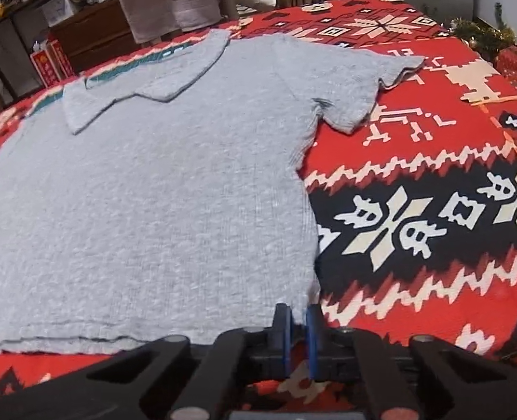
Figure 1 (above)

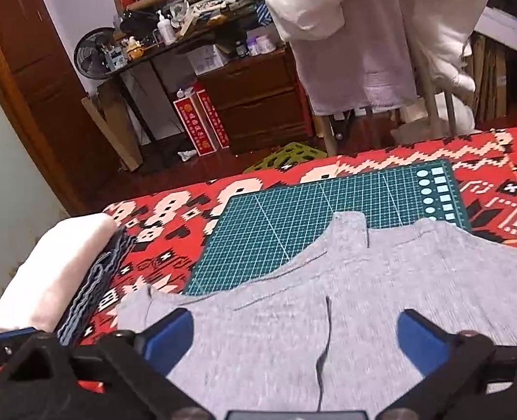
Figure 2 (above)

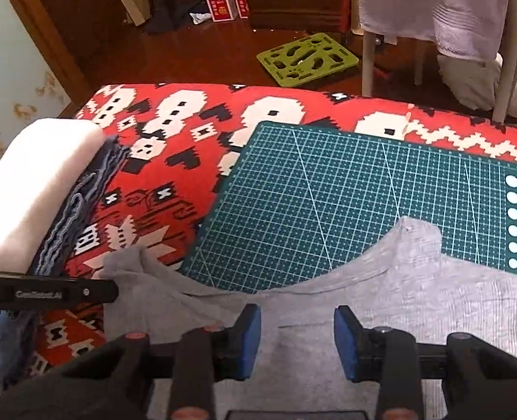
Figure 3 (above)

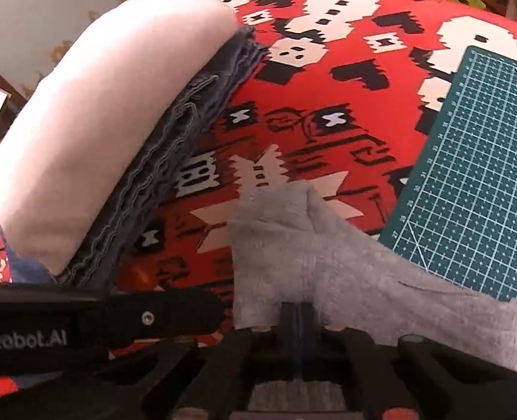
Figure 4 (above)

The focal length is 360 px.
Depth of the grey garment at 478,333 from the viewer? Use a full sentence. The grey garment at 478,333 appears at a camera distance of 13.0 centimetres.
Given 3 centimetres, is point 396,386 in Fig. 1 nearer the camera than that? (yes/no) No.
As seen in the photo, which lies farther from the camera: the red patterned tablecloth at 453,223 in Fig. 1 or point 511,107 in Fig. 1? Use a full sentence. Of the two, the red patterned tablecloth at 453,223 in Fig. 1 and point 511,107 in Fig. 1, the farther is point 511,107 in Fig. 1.
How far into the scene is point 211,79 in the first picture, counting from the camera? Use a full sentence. The estimated depth of point 211,79 in the first picture from the camera is 37.6 centimetres.
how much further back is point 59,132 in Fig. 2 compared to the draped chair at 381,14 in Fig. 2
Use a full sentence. The difference in camera distance, point 59,132 in Fig. 2 minus the draped chair at 381,14 in Fig. 2, is 152.7 centimetres.
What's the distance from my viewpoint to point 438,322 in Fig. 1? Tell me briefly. Point 438,322 in Fig. 1 sits 15.2 centimetres from the camera.
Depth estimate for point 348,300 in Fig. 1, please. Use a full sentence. From where the picture was taken, point 348,300 in Fig. 1 is about 17.4 centimetres away.
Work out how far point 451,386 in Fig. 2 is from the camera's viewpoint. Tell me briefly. The depth of point 451,386 in Fig. 2 is 5.7 centimetres.
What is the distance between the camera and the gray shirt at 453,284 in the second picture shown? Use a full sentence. The gray shirt at 453,284 in the second picture shown has a depth from the camera of 24.7 centimetres.
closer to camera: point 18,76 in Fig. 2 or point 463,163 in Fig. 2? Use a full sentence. Looking at point 18,76 in Fig. 2 and point 463,163 in Fig. 2, what sits nearer the lens is point 463,163 in Fig. 2.
